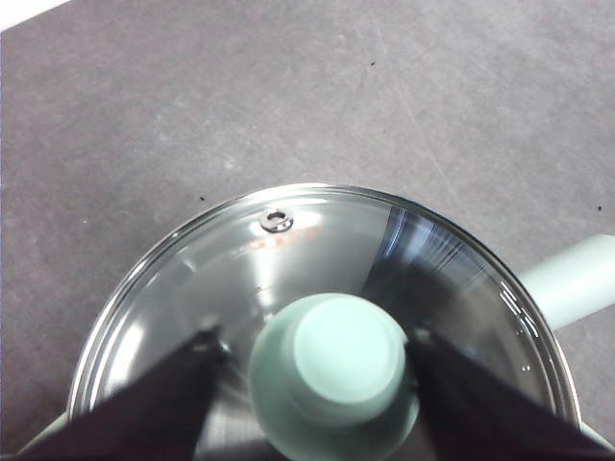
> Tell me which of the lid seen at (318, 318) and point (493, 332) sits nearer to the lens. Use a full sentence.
Depth-wise, of the lid seen at (318, 318) and point (493, 332), the nearer is the lid seen at (318, 318).
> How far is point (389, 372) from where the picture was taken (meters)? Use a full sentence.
From where the picture was taken, point (389, 372) is about 0.104 m away.
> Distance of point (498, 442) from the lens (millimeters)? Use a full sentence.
Seen from the camera, point (498, 442) lies at a depth of 72 mm.
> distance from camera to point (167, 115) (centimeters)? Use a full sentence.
In camera coordinates, point (167, 115) has a depth of 38.5 cm.
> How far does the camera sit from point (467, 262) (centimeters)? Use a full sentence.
Point (467, 262) sits 16.6 cm from the camera.
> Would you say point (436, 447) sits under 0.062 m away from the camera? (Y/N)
N
